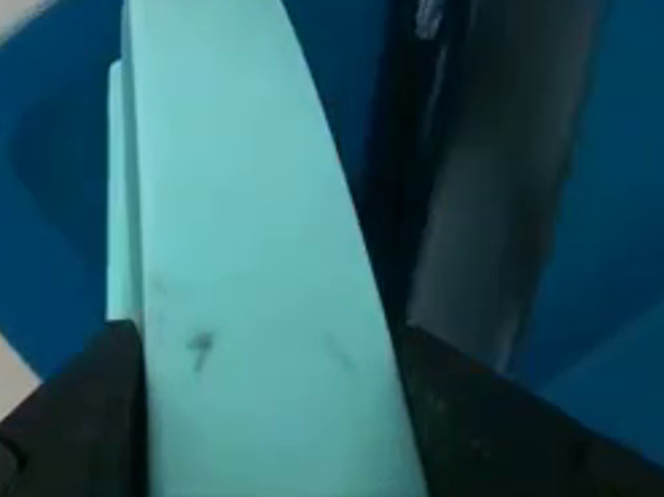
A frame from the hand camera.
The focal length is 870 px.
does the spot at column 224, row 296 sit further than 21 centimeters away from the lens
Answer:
No
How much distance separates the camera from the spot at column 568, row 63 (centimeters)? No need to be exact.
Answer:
21 centimeters
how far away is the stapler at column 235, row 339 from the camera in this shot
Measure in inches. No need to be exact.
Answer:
4 inches
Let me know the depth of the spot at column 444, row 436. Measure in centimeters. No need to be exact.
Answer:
9 centimeters
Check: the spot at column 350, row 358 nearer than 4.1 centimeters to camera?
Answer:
No
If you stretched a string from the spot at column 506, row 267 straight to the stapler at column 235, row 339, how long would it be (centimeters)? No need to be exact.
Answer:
13 centimeters
